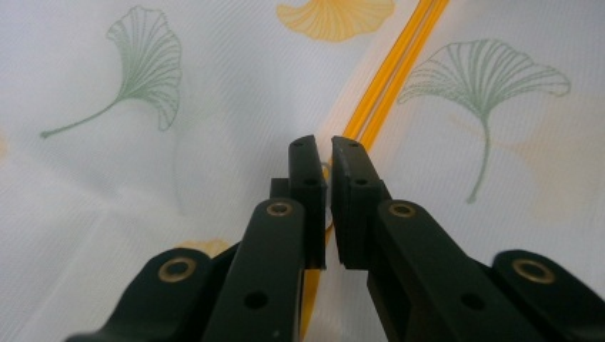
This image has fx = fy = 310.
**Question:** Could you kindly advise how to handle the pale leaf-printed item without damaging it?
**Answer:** Lift it gently and avoid pulling hard or snagging it.

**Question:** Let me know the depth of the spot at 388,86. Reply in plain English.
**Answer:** About 124 mm.

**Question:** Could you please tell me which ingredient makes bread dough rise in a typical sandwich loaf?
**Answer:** Yeast

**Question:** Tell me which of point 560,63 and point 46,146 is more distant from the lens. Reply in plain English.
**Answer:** It's point 560,63.

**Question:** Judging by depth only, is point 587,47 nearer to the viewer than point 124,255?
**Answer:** no

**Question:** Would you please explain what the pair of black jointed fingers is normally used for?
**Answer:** They are normally used for gripping and holding objects.

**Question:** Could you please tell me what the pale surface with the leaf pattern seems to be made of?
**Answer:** It seems to be made of fabric.

